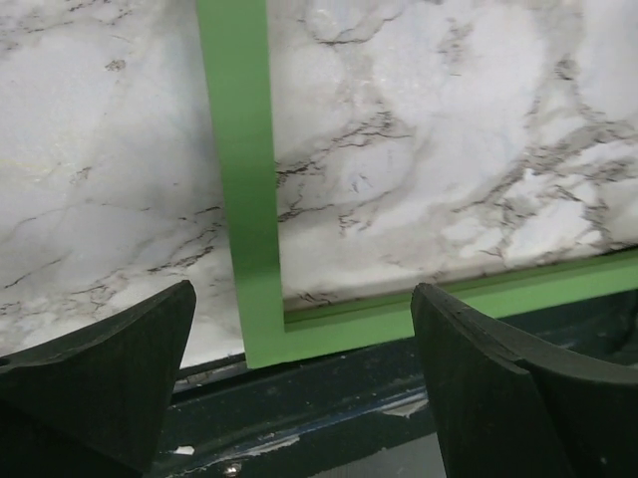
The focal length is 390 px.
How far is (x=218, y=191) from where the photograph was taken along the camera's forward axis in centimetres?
16.3

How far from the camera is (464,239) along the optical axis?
21.6 cm

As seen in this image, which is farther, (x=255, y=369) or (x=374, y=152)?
(x=255, y=369)

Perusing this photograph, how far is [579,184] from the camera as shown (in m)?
0.217

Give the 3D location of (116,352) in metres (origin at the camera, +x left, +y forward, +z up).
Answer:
(0.048, 0.091, -0.025)

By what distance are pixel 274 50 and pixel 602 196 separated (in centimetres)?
20.6

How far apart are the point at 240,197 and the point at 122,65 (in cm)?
5.9

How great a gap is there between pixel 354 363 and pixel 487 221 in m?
0.120

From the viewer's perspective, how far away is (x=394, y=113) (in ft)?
0.542

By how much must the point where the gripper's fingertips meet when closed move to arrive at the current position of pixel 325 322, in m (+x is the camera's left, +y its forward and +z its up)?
(-0.008, 0.047, -0.021)

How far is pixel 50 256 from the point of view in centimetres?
15.8

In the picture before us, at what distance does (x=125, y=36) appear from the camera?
0.126 meters

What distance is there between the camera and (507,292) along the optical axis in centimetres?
22.2

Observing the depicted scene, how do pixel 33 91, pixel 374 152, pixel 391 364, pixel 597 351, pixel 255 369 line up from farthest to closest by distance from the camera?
pixel 597 351 → pixel 391 364 → pixel 255 369 → pixel 374 152 → pixel 33 91

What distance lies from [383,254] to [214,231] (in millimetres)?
87

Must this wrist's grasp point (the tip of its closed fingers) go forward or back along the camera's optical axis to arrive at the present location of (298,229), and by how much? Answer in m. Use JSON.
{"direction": "forward", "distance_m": 0.034}

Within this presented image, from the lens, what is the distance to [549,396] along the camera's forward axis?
6.2 cm

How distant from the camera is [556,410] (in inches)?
2.39

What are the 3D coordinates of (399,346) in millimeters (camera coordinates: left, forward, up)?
(-51, 254, -67)

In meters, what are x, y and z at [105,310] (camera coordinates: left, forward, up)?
(0.100, 0.178, -0.031)

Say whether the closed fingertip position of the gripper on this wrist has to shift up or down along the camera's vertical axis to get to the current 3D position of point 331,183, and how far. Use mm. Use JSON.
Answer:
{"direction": "up", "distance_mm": 46}

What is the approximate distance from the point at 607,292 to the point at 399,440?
187 mm

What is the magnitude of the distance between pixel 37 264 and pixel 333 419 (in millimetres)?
205

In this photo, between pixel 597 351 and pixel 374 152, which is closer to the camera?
pixel 374 152

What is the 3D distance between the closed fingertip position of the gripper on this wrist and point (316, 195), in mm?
49

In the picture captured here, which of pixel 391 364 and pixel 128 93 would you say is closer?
pixel 128 93

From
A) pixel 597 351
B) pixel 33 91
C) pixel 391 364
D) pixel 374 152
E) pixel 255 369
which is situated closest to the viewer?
pixel 33 91
